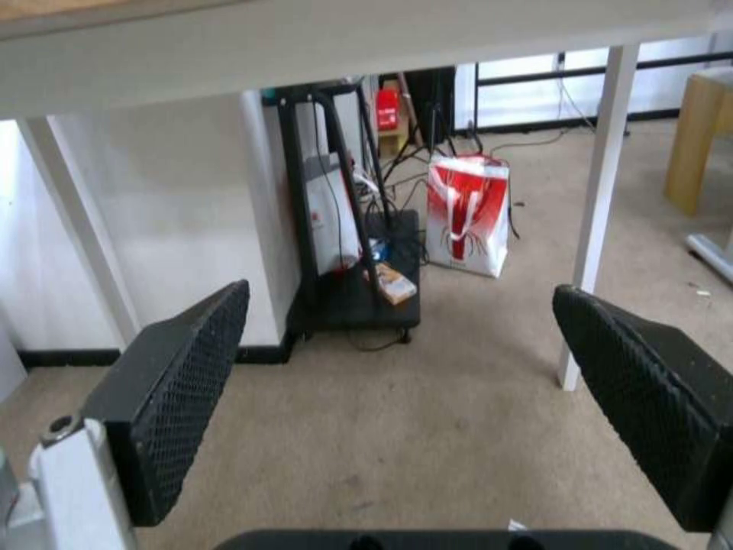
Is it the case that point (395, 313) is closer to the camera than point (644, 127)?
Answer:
yes
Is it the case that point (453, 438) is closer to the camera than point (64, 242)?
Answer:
yes
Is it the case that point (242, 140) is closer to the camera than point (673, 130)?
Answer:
yes
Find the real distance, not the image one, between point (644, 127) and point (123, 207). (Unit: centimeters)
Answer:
297.2
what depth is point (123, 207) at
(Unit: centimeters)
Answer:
97.4
